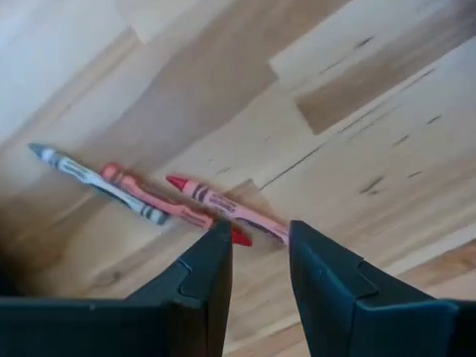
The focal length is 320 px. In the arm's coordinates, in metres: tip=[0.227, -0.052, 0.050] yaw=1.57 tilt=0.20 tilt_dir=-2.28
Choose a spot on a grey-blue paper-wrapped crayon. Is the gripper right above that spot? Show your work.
Grey-blue paper-wrapped crayon: at (67, 167)
Where the gripper would land: (272, 190)
Error right in the picture ≈ -0.118 m
Error up in the picture ≈ 0.011 m
Picture right, in the arm's axes = (cos(yaw), sin(yaw)) = (cos(1.57), sin(1.57)) = (0.001, 1.000)
Picture up, in the arm's axes = (-sin(yaw), cos(yaw)) = (-1.000, 0.001)
Move = error right × picture right + error up × picture up = -0.118 × (0.001, 1.000) + 0.011 × (-1.000, 0.001) = (-0.011, -0.118) m
Target = tip + move = (0.227, -0.052) + (-0.011, -0.118) = (0.216, -0.170) m
Distance to move = √((-0.011)² + (-0.118)²) = 0.119 m
Lined up (within 0.02 m)? 0.119 ≥ 0.02, so no
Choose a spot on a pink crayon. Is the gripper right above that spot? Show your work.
Pink crayon: at (195, 189)
Where the gripper would land: (272, 190)
Error right in the picture ≈ -0.042 m
Error up in the picture ≈ -0.001 m
Picture right, in the arm's axes = (cos(yaw), sin(yaw)) = (cos(1.57), sin(1.57)) = (0.001, 1.000)
Picture up, in the arm's axes = (-sin(yaw), cos(yaw)) = (-1.000, 0.001)
Move = error right × picture right + error up × picture up = -0.042 × (0.001, 1.000) + (-0.001) × (-1.000, 0.001) = (0.001, -0.042) m
Target = tip + move = (0.227, -0.052) + (0.001, -0.042) = (0.228, -0.094) m
Distance to move = √(0.001² + (-0.042)²) = 0.042 m
Lined up (within 0.02 m)? 0.042 ≥ 0.02, so no
